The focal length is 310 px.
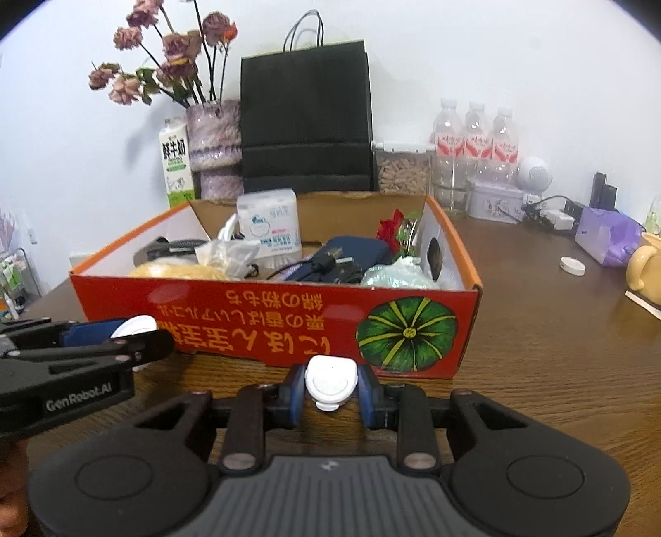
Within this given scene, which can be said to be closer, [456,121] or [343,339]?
[343,339]

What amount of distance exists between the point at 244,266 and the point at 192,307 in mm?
98

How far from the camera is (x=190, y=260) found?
0.928 feet

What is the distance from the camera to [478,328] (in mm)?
243

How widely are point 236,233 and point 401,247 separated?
17.4 cm

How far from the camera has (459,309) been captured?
0.163m

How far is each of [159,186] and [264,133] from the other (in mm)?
428

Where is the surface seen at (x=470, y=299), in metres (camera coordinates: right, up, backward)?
(0.077, -0.001, -0.159)

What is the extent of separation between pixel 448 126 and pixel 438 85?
103 mm

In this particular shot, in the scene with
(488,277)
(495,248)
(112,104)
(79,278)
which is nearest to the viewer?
(79,278)

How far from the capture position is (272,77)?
0.474 meters

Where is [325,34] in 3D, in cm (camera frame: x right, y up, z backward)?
(-1.3, 57.5, -48.7)

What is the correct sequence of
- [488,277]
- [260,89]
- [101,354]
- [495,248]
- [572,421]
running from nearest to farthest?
[101,354] < [572,421] < [488,277] < [495,248] < [260,89]

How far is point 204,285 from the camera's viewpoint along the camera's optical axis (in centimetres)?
17.9

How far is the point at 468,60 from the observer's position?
45.8cm

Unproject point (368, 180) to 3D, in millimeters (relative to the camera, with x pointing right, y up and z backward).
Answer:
(69, 219, -540)

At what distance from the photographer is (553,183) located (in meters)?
0.548

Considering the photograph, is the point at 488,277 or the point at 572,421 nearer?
the point at 572,421

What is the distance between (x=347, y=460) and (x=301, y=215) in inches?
14.24

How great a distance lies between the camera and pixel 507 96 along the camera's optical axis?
1.566 ft

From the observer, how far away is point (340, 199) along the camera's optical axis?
366mm

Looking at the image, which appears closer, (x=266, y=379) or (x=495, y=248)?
(x=266, y=379)

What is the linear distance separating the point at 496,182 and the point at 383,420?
0.595m
